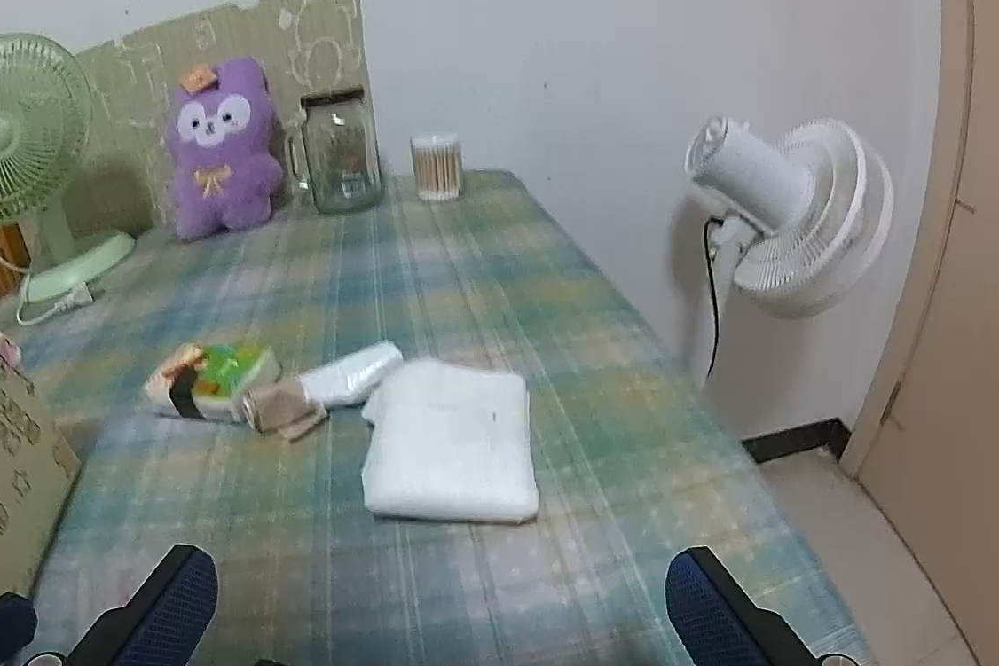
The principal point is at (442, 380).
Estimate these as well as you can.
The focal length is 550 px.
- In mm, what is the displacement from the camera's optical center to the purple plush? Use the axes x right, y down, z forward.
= [-251, -302, 537]
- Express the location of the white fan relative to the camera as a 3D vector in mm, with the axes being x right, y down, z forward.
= [451, -237, 532]
